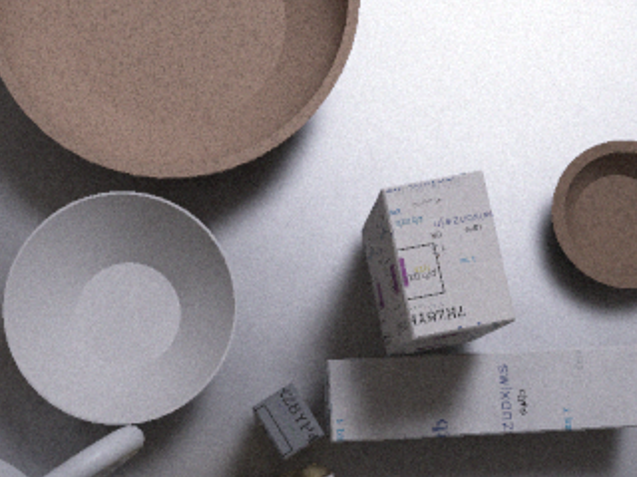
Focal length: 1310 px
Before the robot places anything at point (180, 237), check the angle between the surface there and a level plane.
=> approximately 55°
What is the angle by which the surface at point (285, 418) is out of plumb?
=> approximately 90°
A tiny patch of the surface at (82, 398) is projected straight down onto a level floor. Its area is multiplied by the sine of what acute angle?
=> approximately 34°
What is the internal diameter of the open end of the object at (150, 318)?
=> approximately 8.6 centimeters
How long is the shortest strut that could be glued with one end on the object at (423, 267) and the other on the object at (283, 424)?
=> approximately 4.0 centimeters
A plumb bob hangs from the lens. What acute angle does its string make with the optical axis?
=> approximately 9°
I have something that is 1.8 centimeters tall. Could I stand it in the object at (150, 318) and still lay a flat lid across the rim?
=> yep
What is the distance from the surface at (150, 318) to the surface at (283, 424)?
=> approximately 8.8 centimeters
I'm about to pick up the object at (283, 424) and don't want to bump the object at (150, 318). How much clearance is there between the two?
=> approximately 1.9 centimeters
